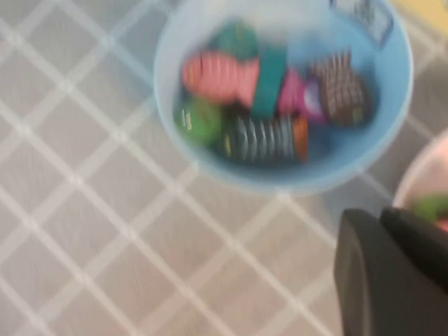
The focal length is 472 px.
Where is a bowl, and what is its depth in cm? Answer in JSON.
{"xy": [182, 47], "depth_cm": 24.8}
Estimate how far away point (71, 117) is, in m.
0.29
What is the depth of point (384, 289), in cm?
7.6
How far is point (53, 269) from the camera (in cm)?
27.9
